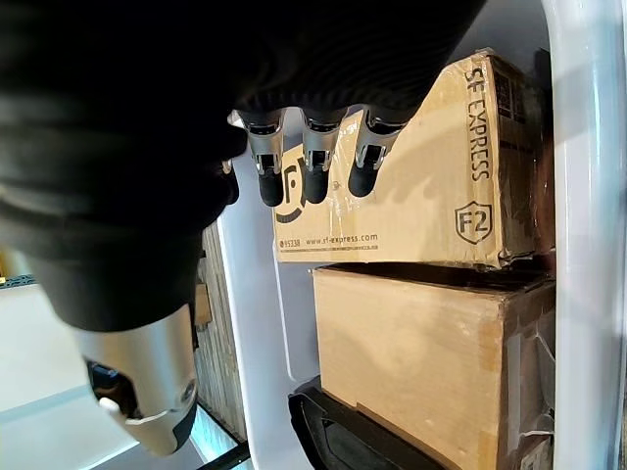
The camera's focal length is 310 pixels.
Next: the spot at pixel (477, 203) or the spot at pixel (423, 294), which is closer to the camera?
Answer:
the spot at pixel (477, 203)
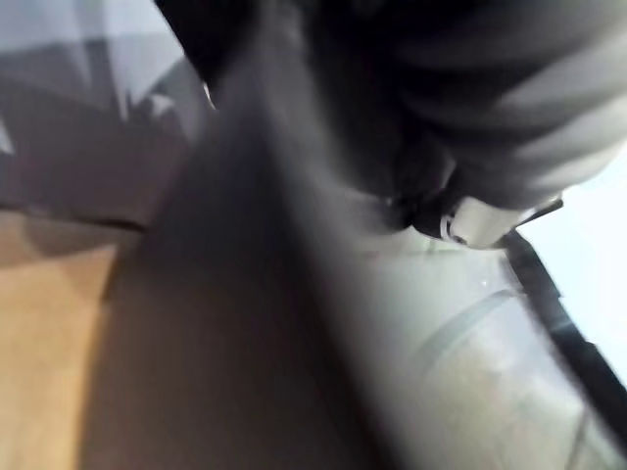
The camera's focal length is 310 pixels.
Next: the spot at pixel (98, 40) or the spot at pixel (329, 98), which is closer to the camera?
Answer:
the spot at pixel (329, 98)
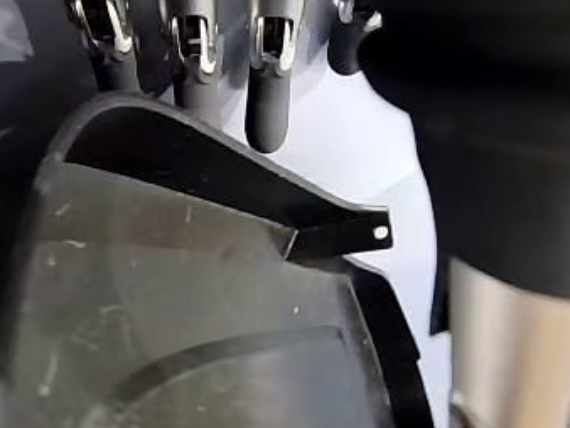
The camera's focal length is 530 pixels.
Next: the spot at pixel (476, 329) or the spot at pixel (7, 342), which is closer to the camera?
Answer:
the spot at pixel (7, 342)
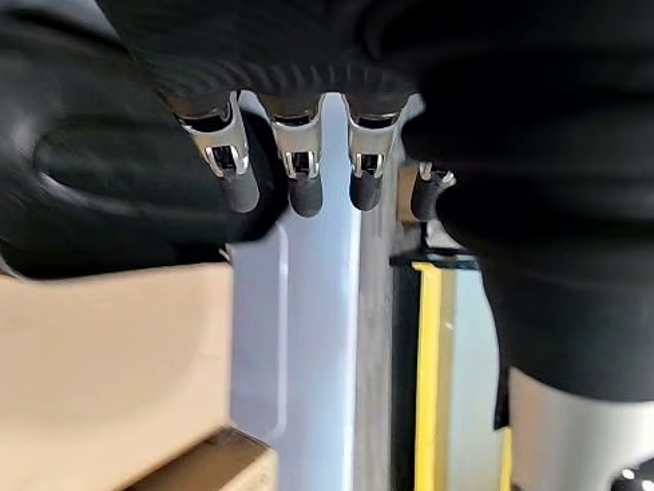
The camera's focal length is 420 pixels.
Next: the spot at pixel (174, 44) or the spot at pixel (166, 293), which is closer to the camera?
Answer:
the spot at pixel (174, 44)
